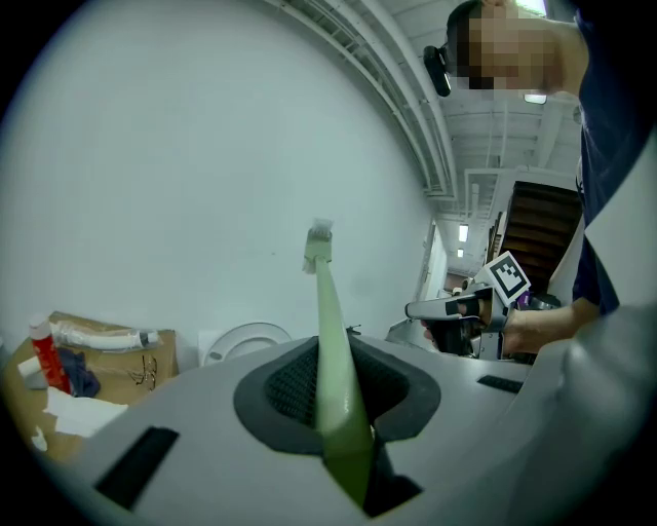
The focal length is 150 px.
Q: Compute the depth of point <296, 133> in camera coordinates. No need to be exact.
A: 63 centimetres
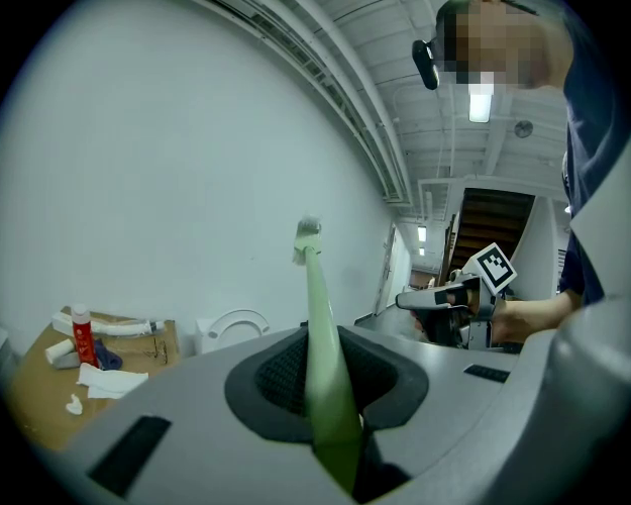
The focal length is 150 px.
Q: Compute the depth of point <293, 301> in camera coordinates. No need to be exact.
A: 118 centimetres
